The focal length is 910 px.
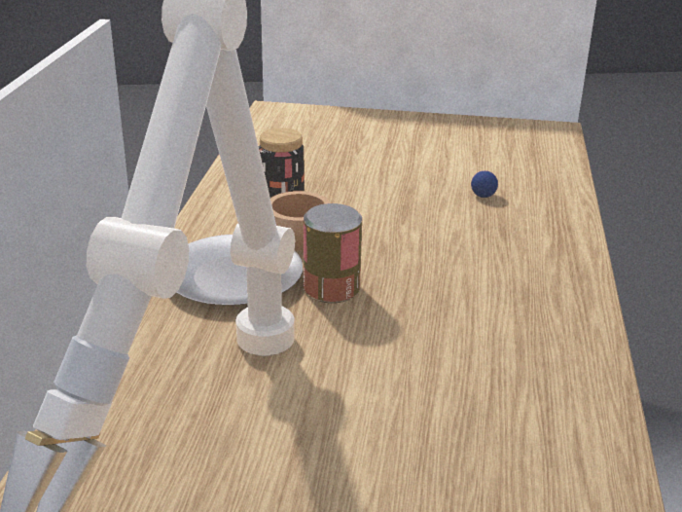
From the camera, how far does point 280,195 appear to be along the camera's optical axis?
1.33 meters

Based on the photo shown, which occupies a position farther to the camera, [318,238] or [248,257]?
[318,238]

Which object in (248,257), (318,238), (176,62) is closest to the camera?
(176,62)

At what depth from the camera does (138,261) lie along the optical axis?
65.4 centimetres

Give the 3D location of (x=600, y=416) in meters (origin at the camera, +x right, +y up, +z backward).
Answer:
(0.280, -0.173, -0.984)

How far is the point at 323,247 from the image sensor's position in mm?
1128

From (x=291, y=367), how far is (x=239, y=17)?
1.378 feet

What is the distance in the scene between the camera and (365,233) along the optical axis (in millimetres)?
1339

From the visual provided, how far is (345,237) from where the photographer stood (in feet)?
3.69

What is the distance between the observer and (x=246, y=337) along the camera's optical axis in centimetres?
105.8

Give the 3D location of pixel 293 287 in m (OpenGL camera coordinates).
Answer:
(-0.063, -0.042, -1.203)

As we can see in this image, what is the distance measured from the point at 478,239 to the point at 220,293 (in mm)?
391

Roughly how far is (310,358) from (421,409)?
152mm

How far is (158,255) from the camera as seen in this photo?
65.2 cm

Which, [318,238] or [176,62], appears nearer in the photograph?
[176,62]

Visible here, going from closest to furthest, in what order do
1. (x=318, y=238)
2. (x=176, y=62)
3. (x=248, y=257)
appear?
(x=176, y=62)
(x=248, y=257)
(x=318, y=238)

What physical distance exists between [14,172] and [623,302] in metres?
1.66

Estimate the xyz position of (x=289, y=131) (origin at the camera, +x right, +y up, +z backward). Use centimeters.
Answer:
(-7.9, 19.1, -140.2)

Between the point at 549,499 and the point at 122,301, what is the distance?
0.46 metres

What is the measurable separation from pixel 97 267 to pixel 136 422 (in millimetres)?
341

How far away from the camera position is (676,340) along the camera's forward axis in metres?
2.32

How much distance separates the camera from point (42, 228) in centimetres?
157.3
